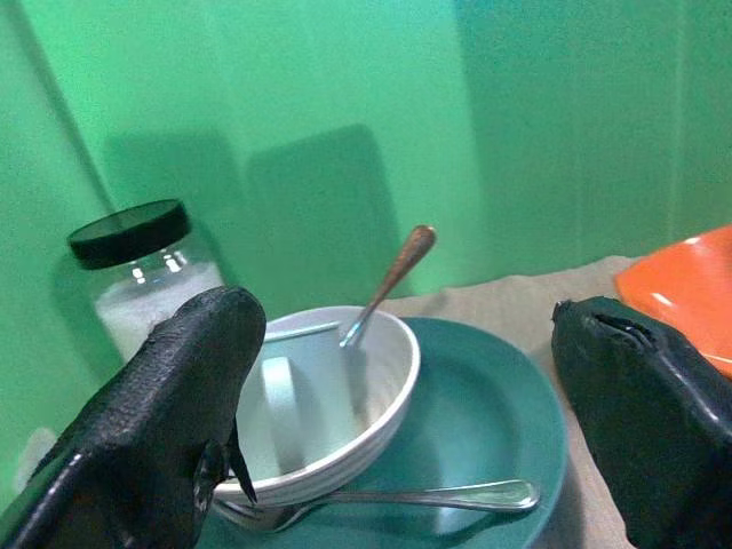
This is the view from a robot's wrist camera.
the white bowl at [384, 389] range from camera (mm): 279
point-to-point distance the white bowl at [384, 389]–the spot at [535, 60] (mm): 277
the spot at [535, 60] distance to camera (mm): 359
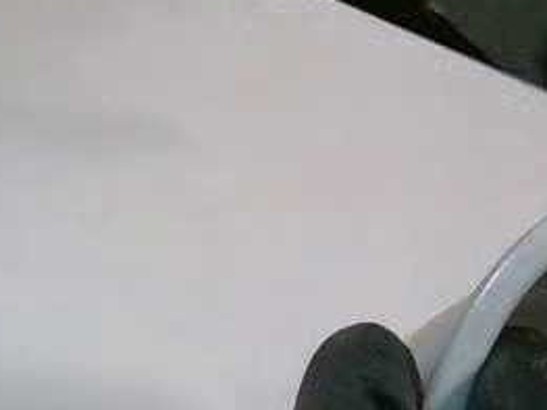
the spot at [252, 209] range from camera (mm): 265
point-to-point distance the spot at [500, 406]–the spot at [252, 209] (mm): 197
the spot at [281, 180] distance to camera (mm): 280
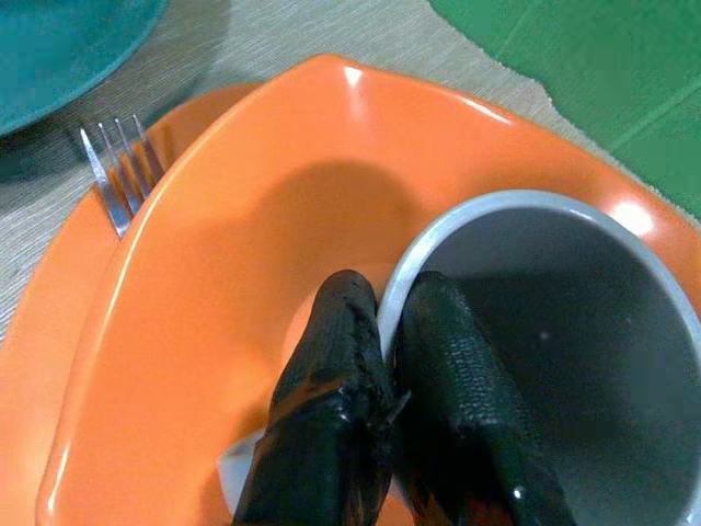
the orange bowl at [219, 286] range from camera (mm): 123
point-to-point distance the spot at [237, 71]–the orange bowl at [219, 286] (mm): 114
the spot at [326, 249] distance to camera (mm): 146
